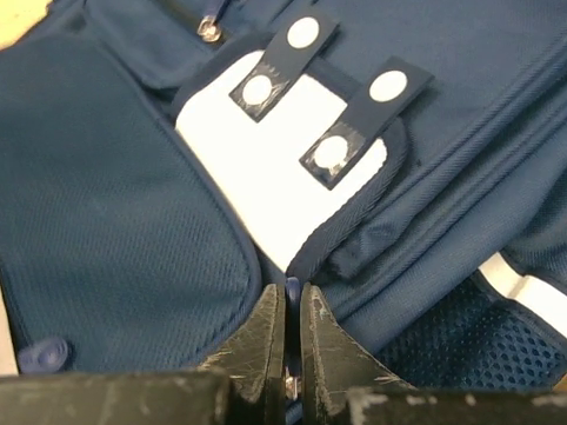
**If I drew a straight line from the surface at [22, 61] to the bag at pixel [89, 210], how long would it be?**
around 11.8 cm

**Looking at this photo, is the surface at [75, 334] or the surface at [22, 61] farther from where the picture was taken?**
the surface at [22, 61]

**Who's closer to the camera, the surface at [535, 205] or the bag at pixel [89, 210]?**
the surface at [535, 205]

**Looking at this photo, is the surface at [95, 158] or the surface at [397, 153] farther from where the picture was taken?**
the surface at [95, 158]

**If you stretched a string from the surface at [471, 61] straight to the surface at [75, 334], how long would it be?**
around 20.1 cm

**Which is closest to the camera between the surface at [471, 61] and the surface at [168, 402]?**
the surface at [168, 402]

